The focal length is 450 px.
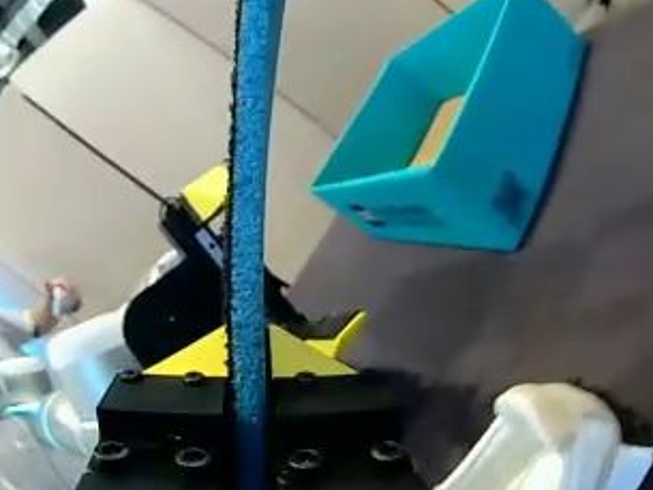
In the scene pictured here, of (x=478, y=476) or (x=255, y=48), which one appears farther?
(x=478, y=476)

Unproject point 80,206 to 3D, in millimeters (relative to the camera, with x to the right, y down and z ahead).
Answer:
(-931, -122, 1534)

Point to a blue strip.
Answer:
[257,170]

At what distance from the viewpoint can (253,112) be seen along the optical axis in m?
0.075

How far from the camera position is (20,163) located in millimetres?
1447

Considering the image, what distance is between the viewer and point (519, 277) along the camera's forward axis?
430 millimetres

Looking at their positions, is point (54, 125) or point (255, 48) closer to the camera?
point (255, 48)

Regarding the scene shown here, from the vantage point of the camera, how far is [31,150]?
1.427 m

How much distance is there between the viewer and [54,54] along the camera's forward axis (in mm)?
1405

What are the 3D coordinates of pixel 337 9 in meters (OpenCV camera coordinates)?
(0.073, -1.019, 1.786)

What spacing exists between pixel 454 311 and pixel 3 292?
1957 mm

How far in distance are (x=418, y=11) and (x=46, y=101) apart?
1634 millimetres

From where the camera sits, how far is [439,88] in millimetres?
775

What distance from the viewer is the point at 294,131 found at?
1908mm

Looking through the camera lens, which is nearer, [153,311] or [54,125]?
[153,311]

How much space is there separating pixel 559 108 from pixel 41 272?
6.353 feet

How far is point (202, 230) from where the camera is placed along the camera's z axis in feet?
0.939

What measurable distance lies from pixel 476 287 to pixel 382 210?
0.177 meters
